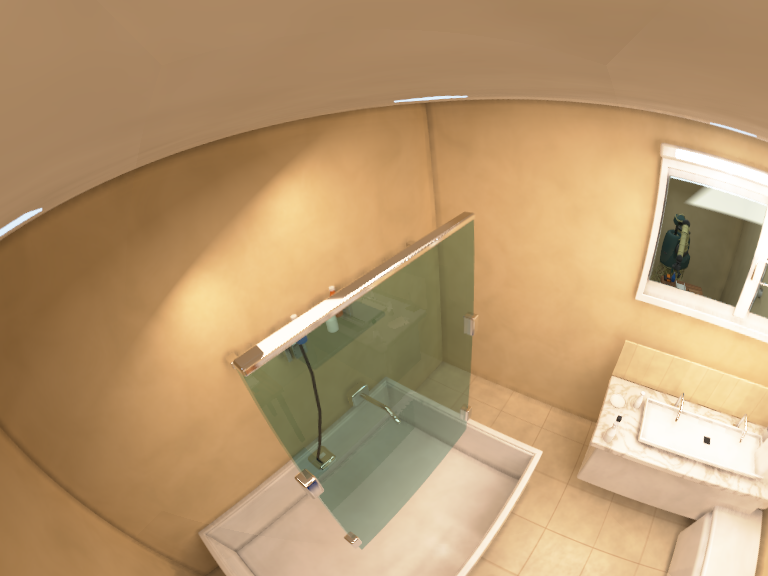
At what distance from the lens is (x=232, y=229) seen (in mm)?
1472

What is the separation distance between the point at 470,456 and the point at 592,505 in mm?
1174

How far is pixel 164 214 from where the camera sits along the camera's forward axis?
1.190 m

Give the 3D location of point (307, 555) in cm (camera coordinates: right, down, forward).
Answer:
(-56.6, 198.0, 182.6)

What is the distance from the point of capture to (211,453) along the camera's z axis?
64.17 inches

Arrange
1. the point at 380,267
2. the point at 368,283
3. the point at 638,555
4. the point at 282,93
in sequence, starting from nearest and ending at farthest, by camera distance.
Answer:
the point at 282,93, the point at 368,283, the point at 380,267, the point at 638,555

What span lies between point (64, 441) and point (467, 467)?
2.747 m

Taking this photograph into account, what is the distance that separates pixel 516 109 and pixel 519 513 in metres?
2.988

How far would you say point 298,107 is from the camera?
0.440 m

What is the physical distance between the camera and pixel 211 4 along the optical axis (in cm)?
3.6

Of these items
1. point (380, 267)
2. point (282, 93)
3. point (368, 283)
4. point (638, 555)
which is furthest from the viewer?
point (638, 555)

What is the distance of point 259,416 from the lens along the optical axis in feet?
6.132

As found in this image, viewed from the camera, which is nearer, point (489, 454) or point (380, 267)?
point (380, 267)

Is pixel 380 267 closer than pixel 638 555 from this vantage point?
Yes

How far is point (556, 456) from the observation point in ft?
7.780

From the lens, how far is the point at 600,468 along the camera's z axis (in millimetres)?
1729

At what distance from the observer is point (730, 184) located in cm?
106.7

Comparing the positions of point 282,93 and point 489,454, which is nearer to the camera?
point 282,93

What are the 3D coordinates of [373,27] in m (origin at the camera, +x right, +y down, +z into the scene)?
(-0.003, -0.077, 0.076)

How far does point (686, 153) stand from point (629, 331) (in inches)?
54.31

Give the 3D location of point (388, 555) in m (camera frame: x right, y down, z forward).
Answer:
(0.032, 1.904, 1.803)

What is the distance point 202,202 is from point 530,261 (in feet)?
7.358

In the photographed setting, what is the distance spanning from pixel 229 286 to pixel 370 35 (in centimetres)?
164.8
